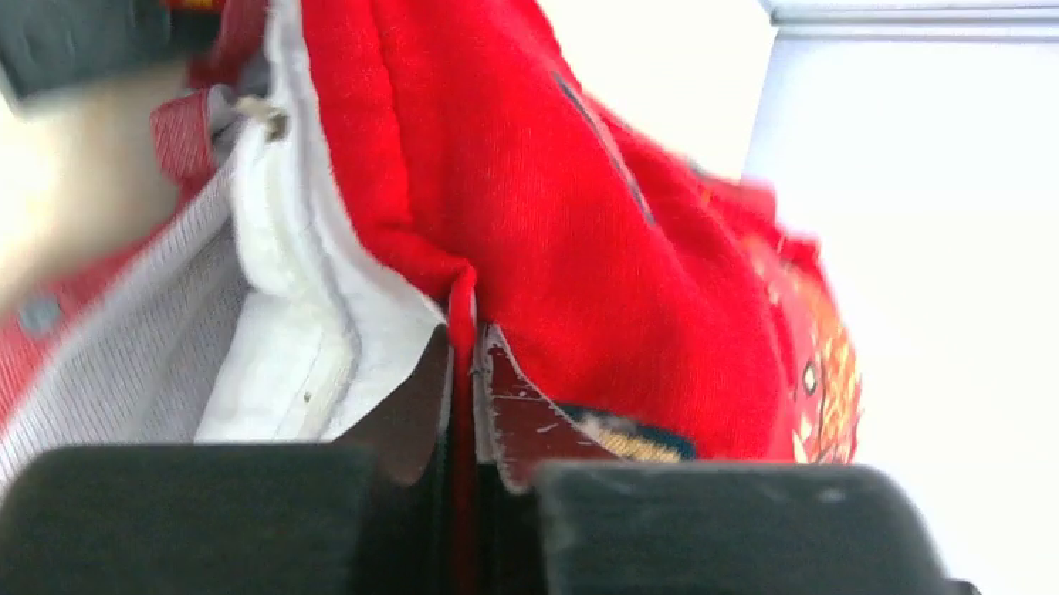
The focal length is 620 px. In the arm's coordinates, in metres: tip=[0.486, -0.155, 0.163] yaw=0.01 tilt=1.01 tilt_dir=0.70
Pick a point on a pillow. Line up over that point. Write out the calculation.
Pillow: pixel (281, 344)
Where the gripper would land: (467, 337)
Gap right in the picture ≈ -0.019 m
Gap up in the picture ≈ -0.011 m
Picture right, in the arm's axes = (cos(yaw), sin(yaw)) = (cos(0.01), sin(0.01)) = (1.000, 0.010)
Picture up, in the arm's axes = (-sin(yaw), cos(yaw)) = (-0.010, 1.000)
Move = gap right * picture right + gap up * picture up = -0.019 * (1.000, 0.010) + (-0.011) * (-0.010, 1.000) = (-0.019, -0.011) m
Goal = tip + move = (0.486, -0.155) + (-0.019, -0.011) = (0.467, -0.166) m
Length of the move = sqrt((-0.019)^2 + (-0.011)^2) = 0.022 m
Already lined up (within 0.02 m)? 0.022 >= 0.02, so no
